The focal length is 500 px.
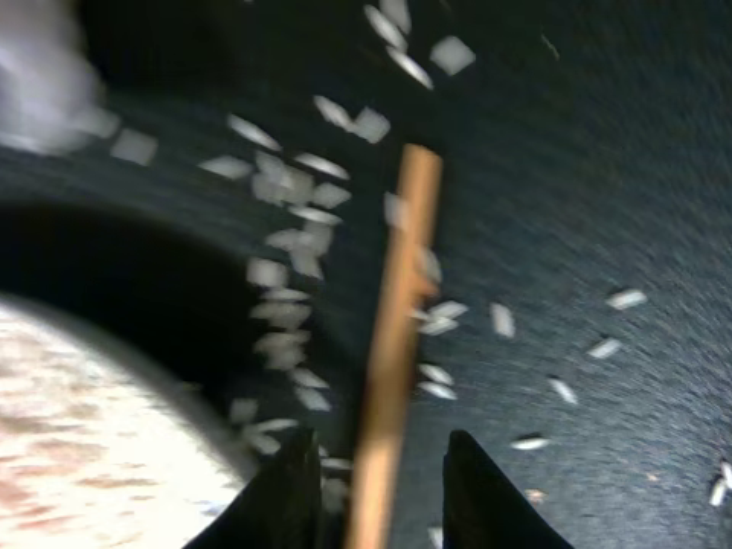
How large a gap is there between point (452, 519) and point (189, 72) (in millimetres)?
98

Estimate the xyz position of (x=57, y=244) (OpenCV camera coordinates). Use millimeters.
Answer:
(-69, -7, 112)

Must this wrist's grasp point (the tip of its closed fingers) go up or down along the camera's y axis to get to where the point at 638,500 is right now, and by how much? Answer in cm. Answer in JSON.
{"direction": "down", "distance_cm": 1.8}

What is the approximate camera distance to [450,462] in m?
0.09

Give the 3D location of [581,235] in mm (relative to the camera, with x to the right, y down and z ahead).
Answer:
(44, -8, 100)

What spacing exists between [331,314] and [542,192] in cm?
5.1

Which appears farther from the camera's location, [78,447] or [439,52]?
[78,447]

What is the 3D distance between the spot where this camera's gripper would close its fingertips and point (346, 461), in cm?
2.5

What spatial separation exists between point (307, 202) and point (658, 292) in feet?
0.25

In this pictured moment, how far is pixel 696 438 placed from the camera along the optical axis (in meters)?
0.11

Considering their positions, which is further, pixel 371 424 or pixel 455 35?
pixel 371 424

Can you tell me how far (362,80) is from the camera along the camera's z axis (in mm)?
97

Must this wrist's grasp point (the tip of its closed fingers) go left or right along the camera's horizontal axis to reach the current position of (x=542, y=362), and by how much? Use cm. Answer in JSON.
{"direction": "right", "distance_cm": 3.7}

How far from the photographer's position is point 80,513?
11.9 cm

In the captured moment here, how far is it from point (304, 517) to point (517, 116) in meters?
0.08

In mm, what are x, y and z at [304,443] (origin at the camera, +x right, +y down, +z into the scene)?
(-11, 29, 86)

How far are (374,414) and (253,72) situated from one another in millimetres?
78

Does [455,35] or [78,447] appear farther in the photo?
[78,447]

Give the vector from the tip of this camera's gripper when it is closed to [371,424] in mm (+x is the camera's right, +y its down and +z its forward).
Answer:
(0, 0, 19)

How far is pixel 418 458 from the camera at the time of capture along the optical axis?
0.380 feet

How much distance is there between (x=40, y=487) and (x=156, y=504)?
28 millimetres

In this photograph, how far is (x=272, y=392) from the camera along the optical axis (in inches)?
4.54

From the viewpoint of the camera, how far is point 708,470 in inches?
4.29

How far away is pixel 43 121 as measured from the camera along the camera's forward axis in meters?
0.10

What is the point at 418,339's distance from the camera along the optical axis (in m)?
0.11
